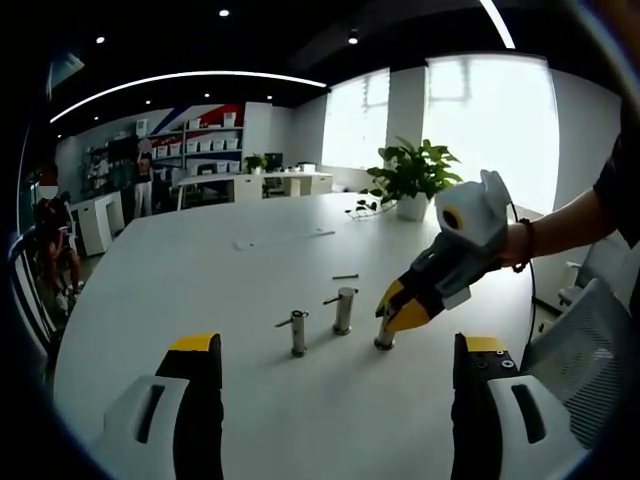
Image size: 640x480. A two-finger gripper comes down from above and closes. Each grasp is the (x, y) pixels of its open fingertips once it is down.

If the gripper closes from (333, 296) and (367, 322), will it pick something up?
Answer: Yes

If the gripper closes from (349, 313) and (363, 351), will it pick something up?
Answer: No

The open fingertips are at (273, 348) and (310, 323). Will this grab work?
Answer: Yes

